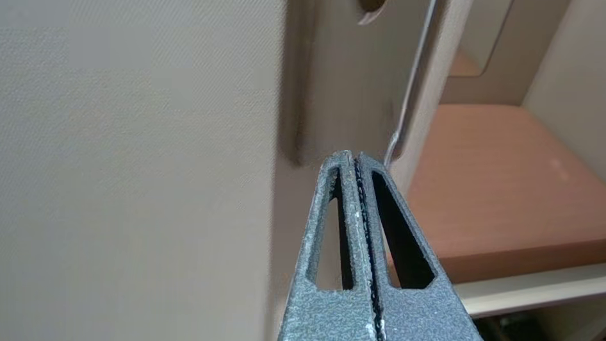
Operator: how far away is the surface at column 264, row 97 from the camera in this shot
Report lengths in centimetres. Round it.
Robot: Roughly 24 cm.
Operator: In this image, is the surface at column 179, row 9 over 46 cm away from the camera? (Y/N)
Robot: N.
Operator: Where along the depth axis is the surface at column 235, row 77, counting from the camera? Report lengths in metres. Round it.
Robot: Roughly 0.22 m.
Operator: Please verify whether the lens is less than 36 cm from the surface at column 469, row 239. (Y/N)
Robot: N.
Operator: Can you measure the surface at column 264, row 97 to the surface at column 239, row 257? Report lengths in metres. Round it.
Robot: Roughly 0.13 m.
